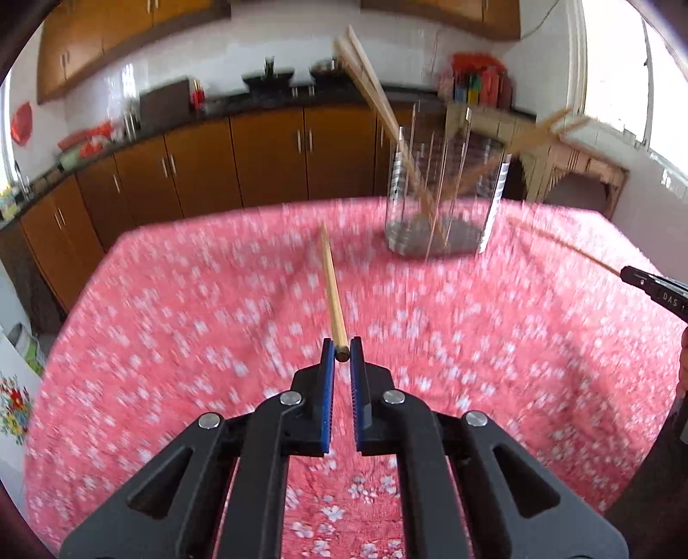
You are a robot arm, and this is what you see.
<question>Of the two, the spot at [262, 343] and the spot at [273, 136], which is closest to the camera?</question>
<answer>Going with the spot at [262, 343].</answer>
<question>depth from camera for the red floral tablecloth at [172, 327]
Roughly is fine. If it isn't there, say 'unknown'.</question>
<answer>Depth: 0.22 metres.</answer>
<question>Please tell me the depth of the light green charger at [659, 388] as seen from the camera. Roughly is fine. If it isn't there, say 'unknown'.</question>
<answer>unknown</answer>
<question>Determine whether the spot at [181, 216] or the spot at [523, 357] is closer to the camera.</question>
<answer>The spot at [523, 357] is nearer the lens.</answer>
